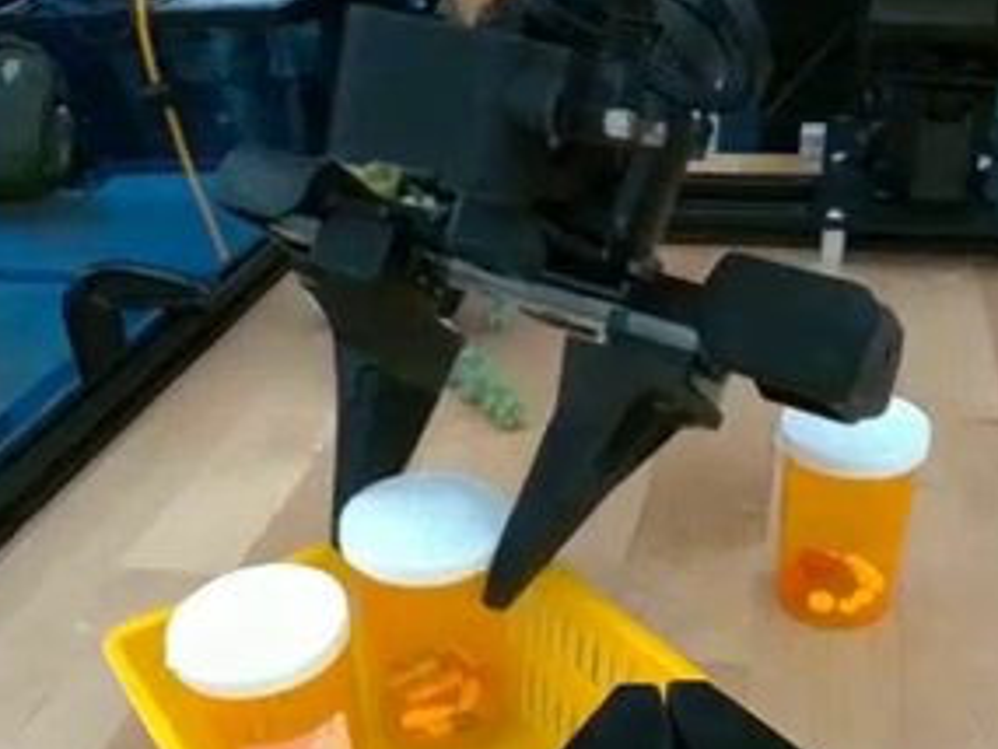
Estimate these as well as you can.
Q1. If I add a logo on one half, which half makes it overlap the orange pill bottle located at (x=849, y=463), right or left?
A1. Right

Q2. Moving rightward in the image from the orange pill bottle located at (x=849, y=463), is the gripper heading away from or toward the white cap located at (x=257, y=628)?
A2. Away from

